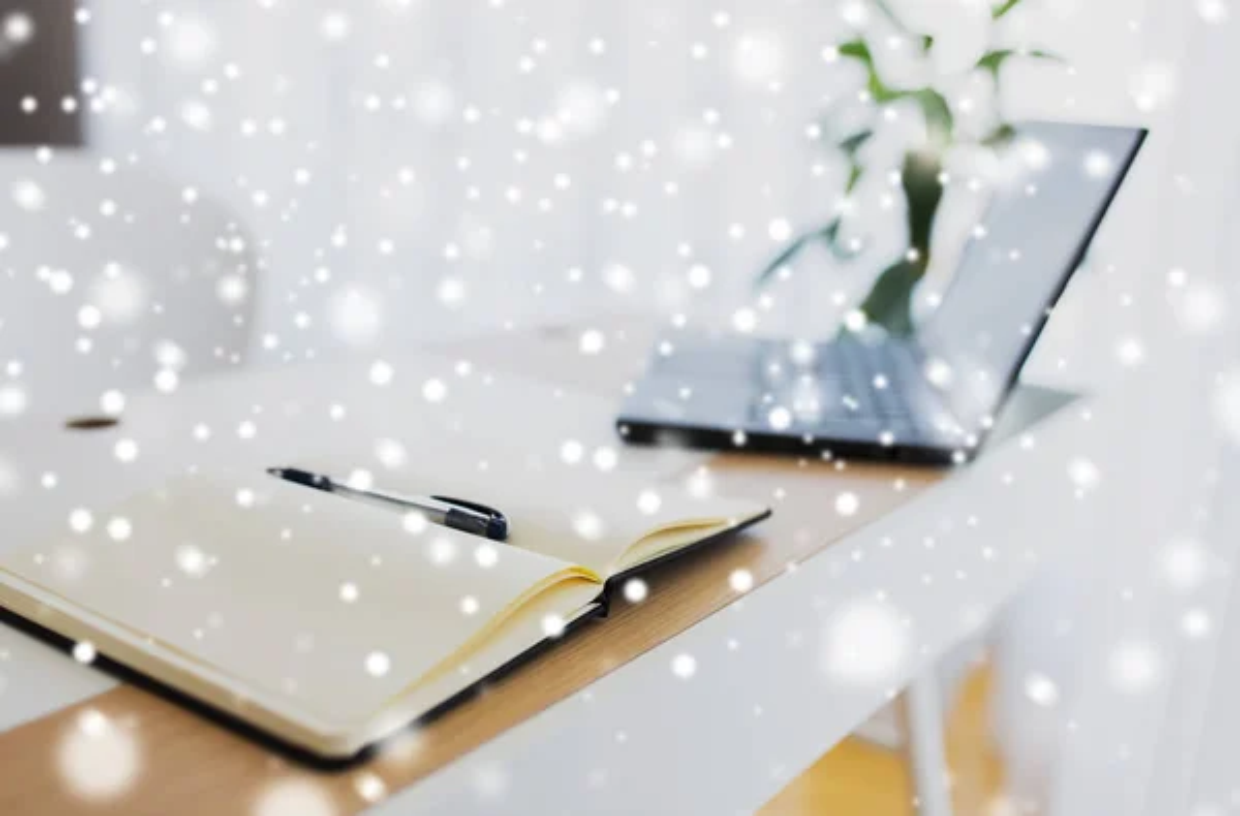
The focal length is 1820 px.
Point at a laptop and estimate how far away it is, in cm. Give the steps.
Position in the image: (902, 370)
Opposite edges: (629, 441), (1141, 139)
Size in the image = √((1141 − 629)² + (441 − 139)²) = 594 px
True size ≈ 34.4 cm
Distance = focal length × true size / size in the image = 1820 × 34.4 / 594 = 105.4 cm
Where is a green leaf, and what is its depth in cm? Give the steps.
Position in the image: (1007, 54)
Opposite edges: (974, 67), (1057, 54)
Size in the image = √((1057 − 974)² + (67 − 54)²) = 84 px
True size ≈ 5.5 cm
Distance = focal length × true size / size in the image = 1820 × 5.5 / 84 = 119.2 cm
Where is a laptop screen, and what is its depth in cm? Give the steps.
Position in the image: (1024, 259)
Opposite edges: (949, 397), (1094, 127)
Size in the image = √((1094 − 949)² + (397 − 127)²) = 306 px
True size ≈ 17.9 cm
Distance = focal length × true size / size in the image = 1820 × 17.9 / 306 = 106.5 cm
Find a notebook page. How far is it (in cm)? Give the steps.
Position in the image: (554, 498)
Opposite edges: (298, 461), (761, 511)
Size in the image = √((761 − 298)² + (511 − 461)²) = 466 px
True size ≈ 21.7 cm
Distance = focal length × true size / size in the image = 1820 × 21.7 / 466 = 84.8 cm
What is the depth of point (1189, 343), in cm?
132.6
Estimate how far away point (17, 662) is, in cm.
72.2
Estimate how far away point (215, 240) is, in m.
1.423
